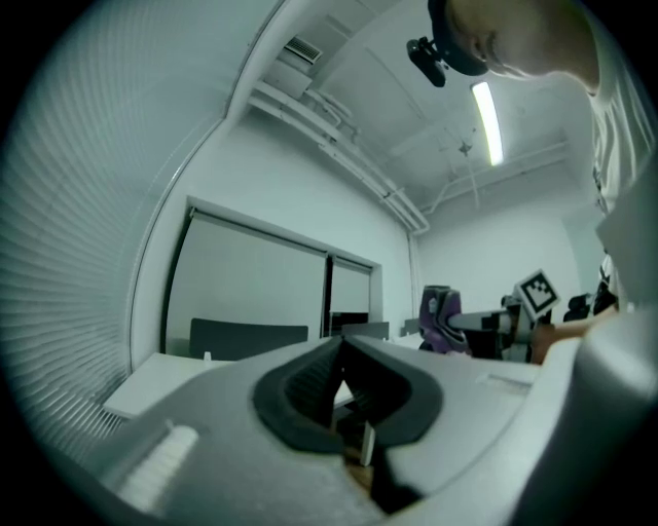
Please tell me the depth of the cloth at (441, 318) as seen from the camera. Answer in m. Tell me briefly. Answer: In this image, the depth of the cloth at (441, 318) is roughly 0.23 meters.
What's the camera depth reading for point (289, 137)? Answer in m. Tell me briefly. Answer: Point (289, 137) lies at roughly 1.51 meters from the camera.
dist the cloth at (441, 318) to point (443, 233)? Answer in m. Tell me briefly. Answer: A straight line from the cloth at (441, 318) to point (443, 233) would be 3.24 meters long.
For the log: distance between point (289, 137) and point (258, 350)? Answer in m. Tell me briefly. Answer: The straight-line distance between point (289, 137) and point (258, 350) is 2.17 meters.
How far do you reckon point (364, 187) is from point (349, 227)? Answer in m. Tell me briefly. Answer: Point (364, 187) and point (349, 227) sit about 0.94 meters from each other.
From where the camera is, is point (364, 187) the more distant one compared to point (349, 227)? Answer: Yes
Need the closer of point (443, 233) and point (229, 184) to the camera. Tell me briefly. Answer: From the camera's viewpoint, the closer of point (443, 233) and point (229, 184) is point (229, 184).
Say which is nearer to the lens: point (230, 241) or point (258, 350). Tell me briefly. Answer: Looking at point (230, 241) and point (258, 350), the camera sits closer to point (258, 350).
